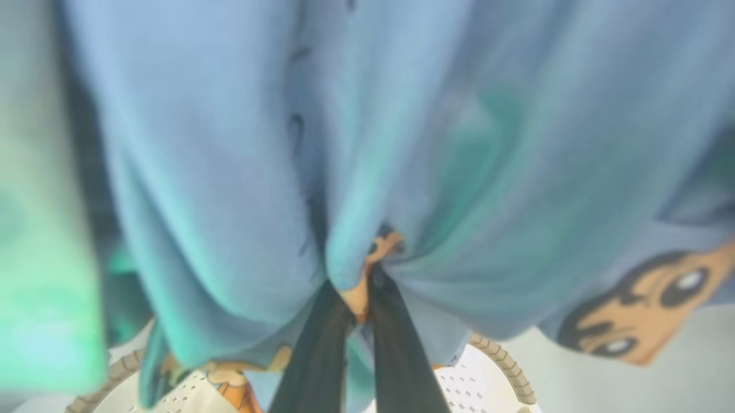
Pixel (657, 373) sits 37.5 cm from the camera.
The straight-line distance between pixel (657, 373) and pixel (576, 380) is 15.5 cm.
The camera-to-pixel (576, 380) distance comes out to 34.4 cm.
